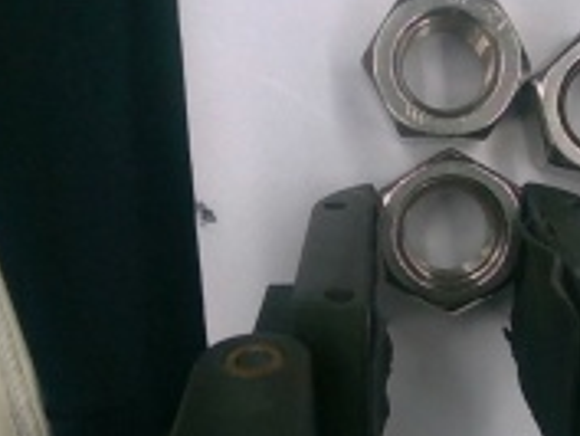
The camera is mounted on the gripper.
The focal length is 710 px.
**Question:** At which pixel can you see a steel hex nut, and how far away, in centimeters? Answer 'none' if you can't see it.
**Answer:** (450, 231), 9.3 cm

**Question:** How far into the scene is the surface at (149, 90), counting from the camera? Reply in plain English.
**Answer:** Approximately 15.2 cm.

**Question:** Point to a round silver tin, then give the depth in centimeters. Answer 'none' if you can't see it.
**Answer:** none

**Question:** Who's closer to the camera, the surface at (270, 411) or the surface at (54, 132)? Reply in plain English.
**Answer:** Closer: the surface at (270, 411)

